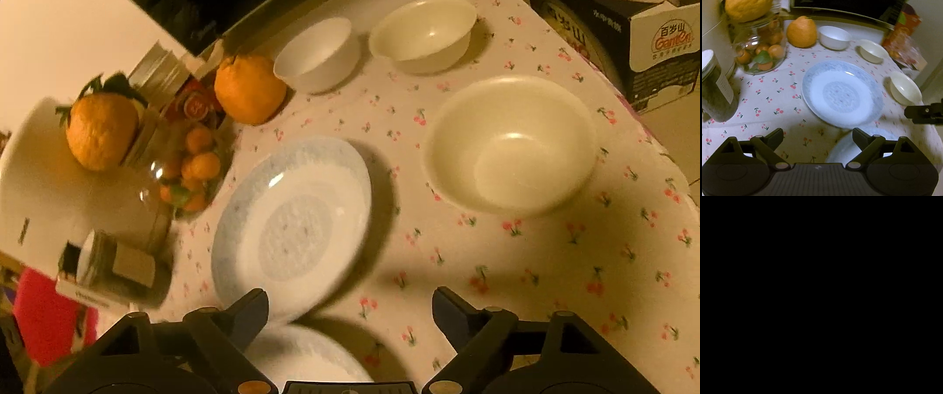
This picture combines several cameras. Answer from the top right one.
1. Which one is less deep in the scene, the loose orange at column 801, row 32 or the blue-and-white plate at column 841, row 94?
The blue-and-white plate is closer to the camera.
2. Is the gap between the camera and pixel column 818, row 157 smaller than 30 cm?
yes
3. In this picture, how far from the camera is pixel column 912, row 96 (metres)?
I'd say 0.291 m.
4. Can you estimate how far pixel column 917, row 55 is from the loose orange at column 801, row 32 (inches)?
About 27.5 in, straight-line.
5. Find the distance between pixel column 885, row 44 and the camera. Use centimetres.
Estimated at 66.2 cm.
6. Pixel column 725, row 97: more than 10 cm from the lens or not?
yes
